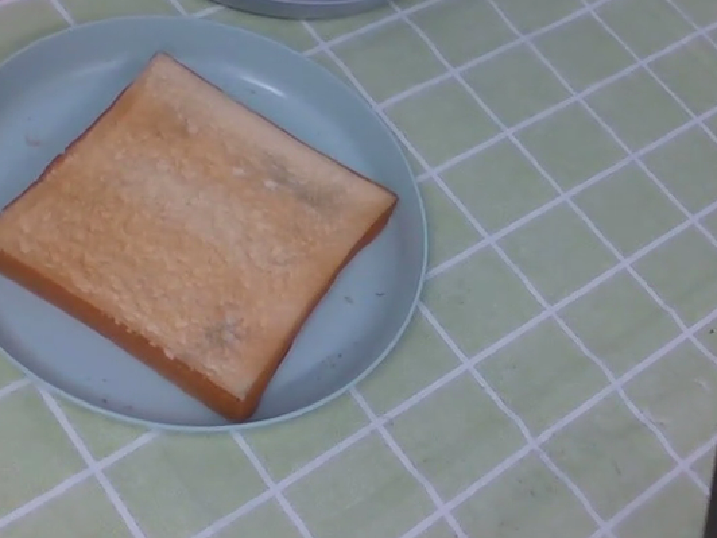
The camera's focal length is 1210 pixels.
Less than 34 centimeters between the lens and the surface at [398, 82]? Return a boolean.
False
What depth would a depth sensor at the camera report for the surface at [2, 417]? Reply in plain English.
42.7 centimeters or so.
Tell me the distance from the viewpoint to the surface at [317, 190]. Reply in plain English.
It's roughly 47.2 centimeters from the lens.
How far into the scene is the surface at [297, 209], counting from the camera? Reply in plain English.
I'd say 46.4 centimeters.
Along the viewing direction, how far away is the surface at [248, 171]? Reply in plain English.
It's 46.8 centimeters away.
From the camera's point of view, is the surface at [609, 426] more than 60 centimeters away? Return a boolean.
False
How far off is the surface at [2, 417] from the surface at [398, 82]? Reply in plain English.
They're about 25.4 centimeters apart.
